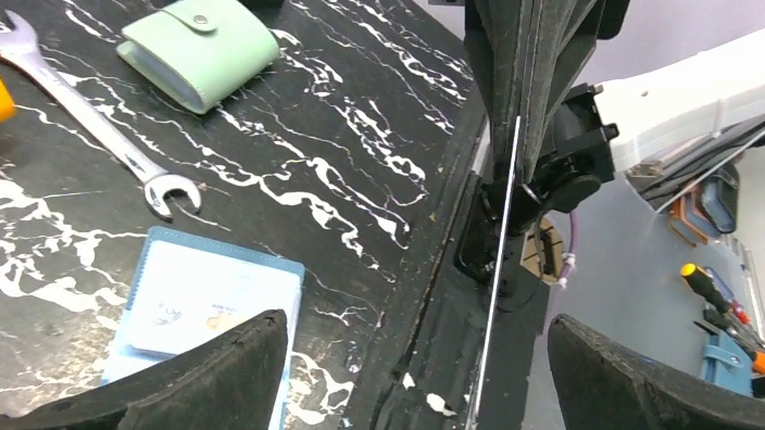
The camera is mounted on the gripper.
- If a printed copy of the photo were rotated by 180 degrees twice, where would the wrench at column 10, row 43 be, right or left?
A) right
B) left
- B)
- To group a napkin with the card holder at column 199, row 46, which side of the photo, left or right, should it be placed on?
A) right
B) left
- B)
